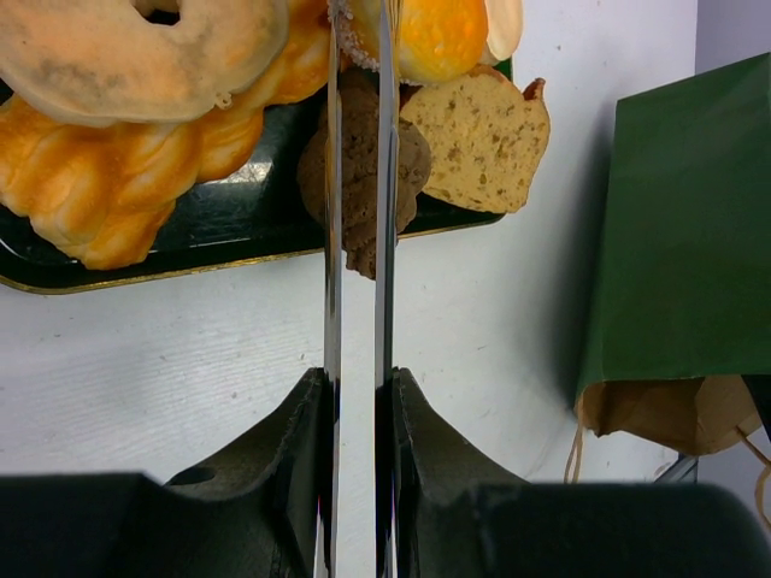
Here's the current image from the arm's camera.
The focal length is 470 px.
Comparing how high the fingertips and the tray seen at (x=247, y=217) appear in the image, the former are lower.
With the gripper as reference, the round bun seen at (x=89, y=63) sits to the left.
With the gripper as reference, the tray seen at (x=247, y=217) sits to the left.
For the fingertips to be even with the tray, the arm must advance 114 mm.
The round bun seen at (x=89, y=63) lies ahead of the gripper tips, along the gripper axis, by 77 mm.
